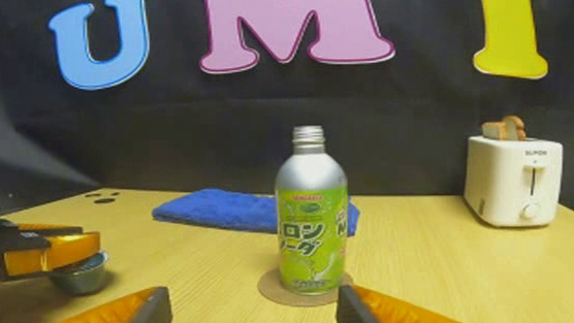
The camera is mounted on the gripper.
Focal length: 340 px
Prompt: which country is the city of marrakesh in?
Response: marrakesh is in morocco.

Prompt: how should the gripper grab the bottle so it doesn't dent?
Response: gently around the middle

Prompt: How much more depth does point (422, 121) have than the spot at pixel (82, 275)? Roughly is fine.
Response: about 318 mm

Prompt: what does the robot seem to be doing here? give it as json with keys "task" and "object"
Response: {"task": "reaching for or placing a bottle on a coaster", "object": "green and silver bottle"}

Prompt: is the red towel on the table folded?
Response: the towel is blue, and it looks folded

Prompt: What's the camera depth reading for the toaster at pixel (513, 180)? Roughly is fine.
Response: about 397 mm

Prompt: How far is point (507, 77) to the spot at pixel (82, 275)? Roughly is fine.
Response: about 752 mm

